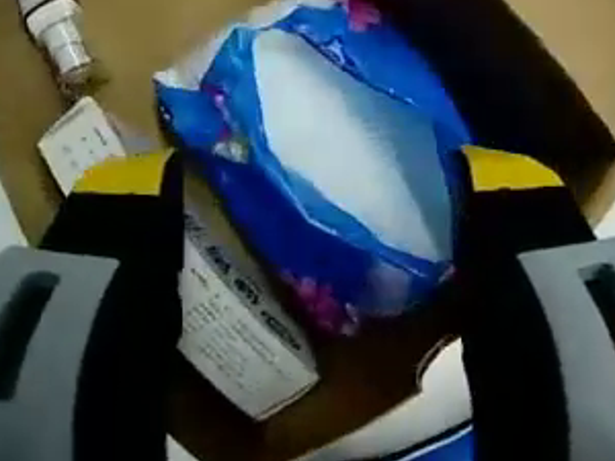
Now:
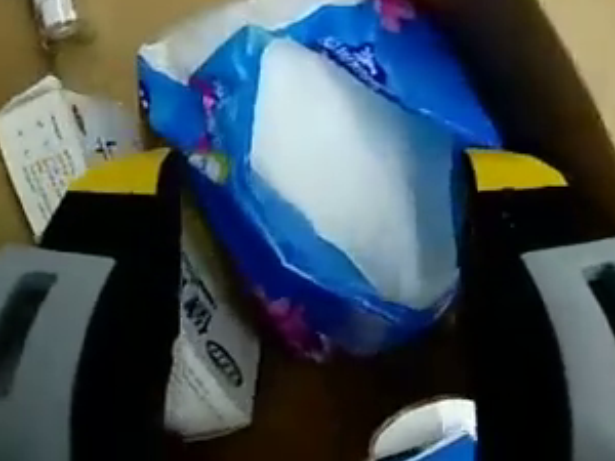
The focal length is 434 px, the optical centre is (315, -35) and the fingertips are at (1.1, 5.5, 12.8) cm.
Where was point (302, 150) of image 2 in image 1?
[304, 127]
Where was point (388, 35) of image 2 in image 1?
[359, 36]
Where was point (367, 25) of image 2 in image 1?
[338, 24]
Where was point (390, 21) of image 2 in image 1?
[359, 25]
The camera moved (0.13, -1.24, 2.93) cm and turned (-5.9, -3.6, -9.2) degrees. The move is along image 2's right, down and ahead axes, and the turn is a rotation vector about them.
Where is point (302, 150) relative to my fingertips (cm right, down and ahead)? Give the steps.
Match in image 1: (304, 127)
Lens distortion: small
Corrected for the turn = (304, 127) rotated by (5.9, 3.6, 9.2) degrees = (310, 76)
Shift in y = 76 - 150 = -74 px
Pixels from centre = 76 - (-35) = 111 px
Depth = (focal length * move down - pixels from centre * move ahead) / shift = (434 * (-1.24) - 111 * 2.93) / (-74) = (-538.16 - 325.23) / (-74) = -863.39 / (-74) = 11.7 cm
Right of the camera ~ -0.4 cm
Down from the camera ~ 5.3 cm
Offset = (right, down, depth) - fingertips = (-0.4, 5.3, 11.7) - (1.1, 5.5, 12.8) = (-1.5, -0.2, -1.1) cm
Between the fingers? yes
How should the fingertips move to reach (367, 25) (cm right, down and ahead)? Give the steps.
Match in image 1: (338, 24)
Lens distortion: small
Corrected for the turn = (338, 24) rotated by (5.9, 3.6, 9.2) degrees = (359, -16)
Shift in y = -16 - 25 = -41 px
Pixels from centre = -16 - (-35) = 19 px
Depth = (focal length * move down - pixels from centre * move ahead) / shift = (434 * (-1.24) - 19 * 2.93) / (-41) = (-538.16 - 55.67) / (-41) = -593.83 / (-41) = 14.5 cm
Right of the camera = (x - centre x) * depth / focal length = (367 - 315) * 14.5 / 434 = 1.7 cm
Down from the camera = (y - centre y) * depth / focal length = (25 - (-35)) * 14.5 / 434 = 2.0 cm
Offset = (right, down, depth) - fingertips = (1.7, 2.0, 14.5) - (1.1, 5.5, 12.8) = (0.6, -3.5, 1.7) cm
Between the fingers? no
